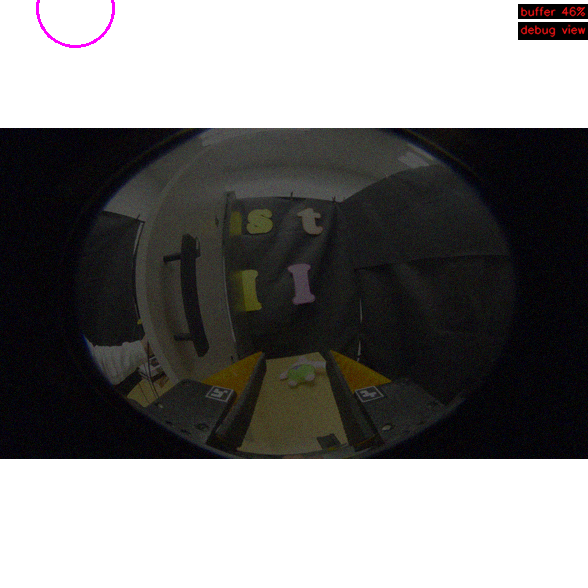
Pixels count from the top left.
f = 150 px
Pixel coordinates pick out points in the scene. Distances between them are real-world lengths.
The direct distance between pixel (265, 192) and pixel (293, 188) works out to 28.1 centimeters.
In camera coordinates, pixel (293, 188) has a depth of 106.8 centimeters.
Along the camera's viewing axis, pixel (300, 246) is 108.6 centimeters out.
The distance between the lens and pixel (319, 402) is 48.6 centimeters.
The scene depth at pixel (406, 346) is 87.0 centimeters.
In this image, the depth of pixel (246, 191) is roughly 97.0 centimeters.
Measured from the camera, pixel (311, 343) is 112.0 centimeters away.
